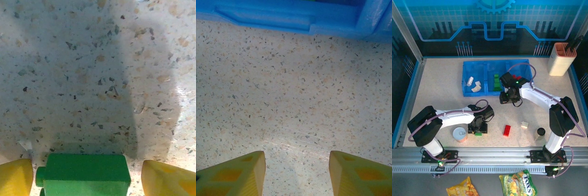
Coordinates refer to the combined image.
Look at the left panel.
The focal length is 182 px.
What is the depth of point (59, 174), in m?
0.08
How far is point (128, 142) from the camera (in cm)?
8.7
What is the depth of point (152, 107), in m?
0.08
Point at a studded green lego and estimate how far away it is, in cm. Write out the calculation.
Position in the image: (84, 184)
Edge pixels: (38, 184), (129, 184)
Size in pixels = 129 - 38 = 91 px
Physical size ≈ 4.2 cm
Distance = focal length * physical size / size in pixels = 182 * 4.2 / 91 = 8.4 cm
